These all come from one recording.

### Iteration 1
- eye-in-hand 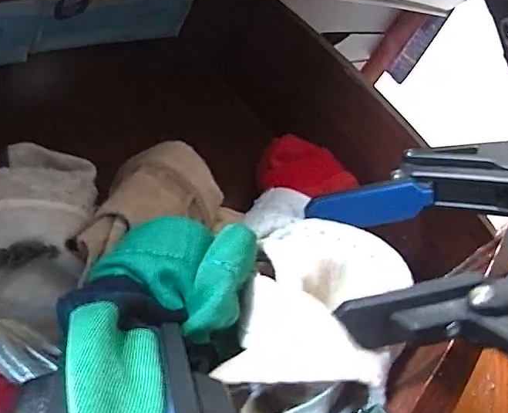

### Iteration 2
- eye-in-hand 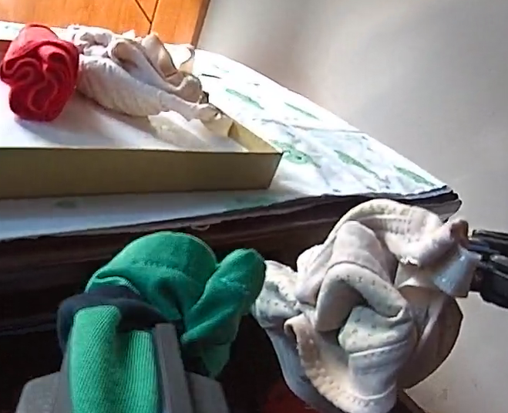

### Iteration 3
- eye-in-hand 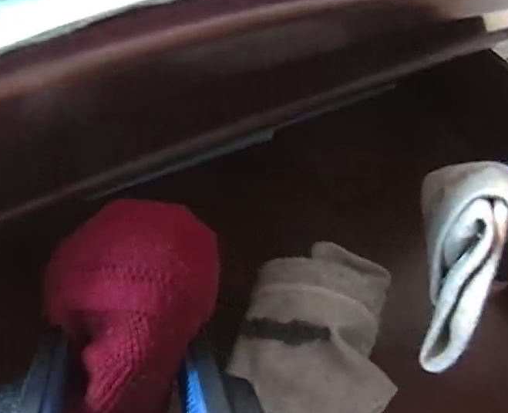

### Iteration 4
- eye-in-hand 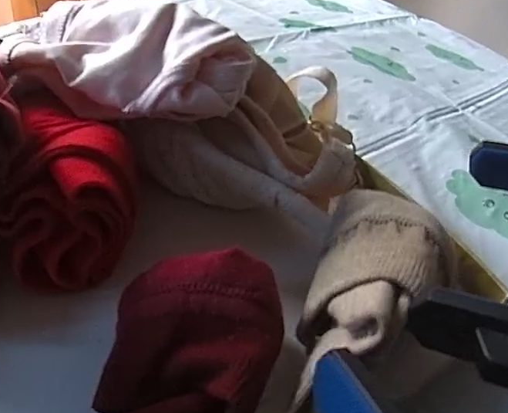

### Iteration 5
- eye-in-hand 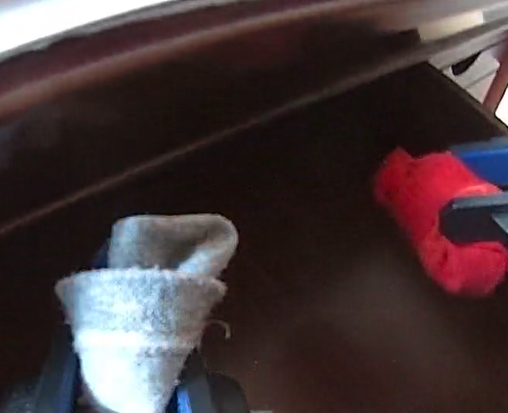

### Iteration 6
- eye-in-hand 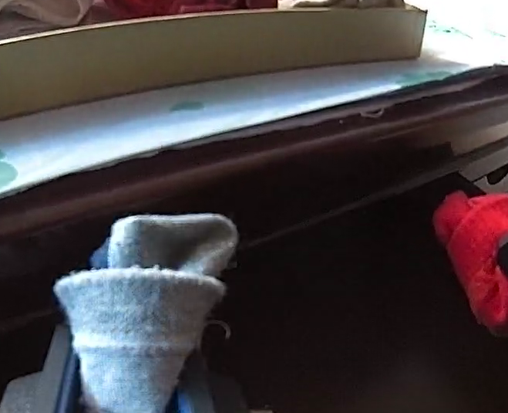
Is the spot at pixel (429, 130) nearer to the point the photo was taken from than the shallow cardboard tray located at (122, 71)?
no
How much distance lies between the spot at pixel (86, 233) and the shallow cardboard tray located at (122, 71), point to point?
8 cm
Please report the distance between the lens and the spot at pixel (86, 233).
13 cm
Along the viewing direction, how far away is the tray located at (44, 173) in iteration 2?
22 cm
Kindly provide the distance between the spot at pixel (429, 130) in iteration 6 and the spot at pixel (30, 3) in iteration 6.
23 cm
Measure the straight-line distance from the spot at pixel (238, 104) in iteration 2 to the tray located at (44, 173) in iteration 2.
38 cm
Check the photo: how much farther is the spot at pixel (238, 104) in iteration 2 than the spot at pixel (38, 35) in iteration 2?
25 cm
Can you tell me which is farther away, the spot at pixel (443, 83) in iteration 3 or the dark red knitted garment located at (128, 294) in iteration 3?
the spot at pixel (443, 83) in iteration 3
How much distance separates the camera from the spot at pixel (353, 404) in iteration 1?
15 cm
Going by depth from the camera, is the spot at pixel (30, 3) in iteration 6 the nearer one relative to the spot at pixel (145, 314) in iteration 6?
no
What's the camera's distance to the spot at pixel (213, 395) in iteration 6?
9 cm
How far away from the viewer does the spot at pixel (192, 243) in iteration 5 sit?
11 cm
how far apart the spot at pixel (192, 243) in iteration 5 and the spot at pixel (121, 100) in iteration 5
5 cm
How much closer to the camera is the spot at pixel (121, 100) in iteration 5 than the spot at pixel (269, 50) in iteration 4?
28 cm
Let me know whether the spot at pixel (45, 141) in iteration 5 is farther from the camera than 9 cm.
yes
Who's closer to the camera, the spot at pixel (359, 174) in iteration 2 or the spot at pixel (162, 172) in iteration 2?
the spot at pixel (162, 172) in iteration 2
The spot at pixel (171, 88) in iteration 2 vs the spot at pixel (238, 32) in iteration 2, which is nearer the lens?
the spot at pixel (171, 88) in iteration 2
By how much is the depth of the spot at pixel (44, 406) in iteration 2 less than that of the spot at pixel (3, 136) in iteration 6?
6 cm
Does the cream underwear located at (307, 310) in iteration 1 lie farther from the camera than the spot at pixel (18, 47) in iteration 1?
no
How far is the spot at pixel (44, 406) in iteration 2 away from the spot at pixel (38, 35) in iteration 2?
33 cm
